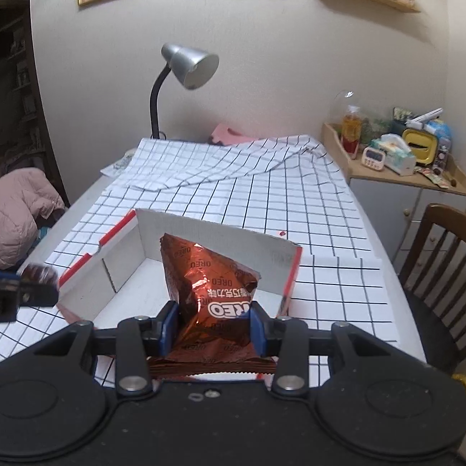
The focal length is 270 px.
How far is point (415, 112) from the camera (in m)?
0.794
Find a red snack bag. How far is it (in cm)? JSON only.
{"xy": [213, 288], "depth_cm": 13.6}
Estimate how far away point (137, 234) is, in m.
0.466
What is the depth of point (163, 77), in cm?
74.7
